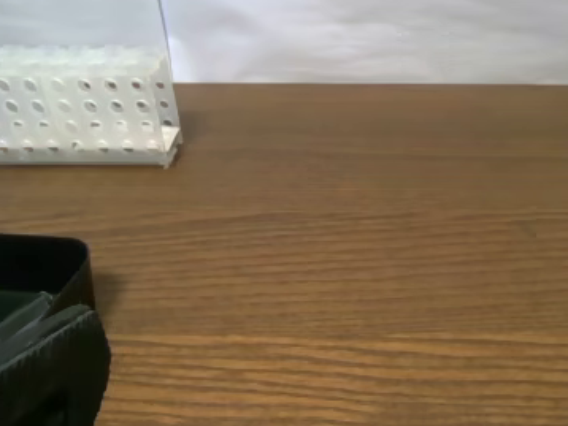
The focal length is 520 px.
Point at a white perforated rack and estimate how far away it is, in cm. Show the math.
Position in the image: (49, 105)
Endpoints: (55, 162), (56, 48)
Size in pixels = sqrt((56 - 55)^2 + (162 - 48)^2) = 114 px
True size: about 10.2 cm
Distance from the camera = focal length * true size / size in pixels = 520 * 10.2 / 114 = 46.5 cm
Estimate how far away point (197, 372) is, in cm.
29.0
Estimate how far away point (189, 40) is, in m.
0.606
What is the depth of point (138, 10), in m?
0.587
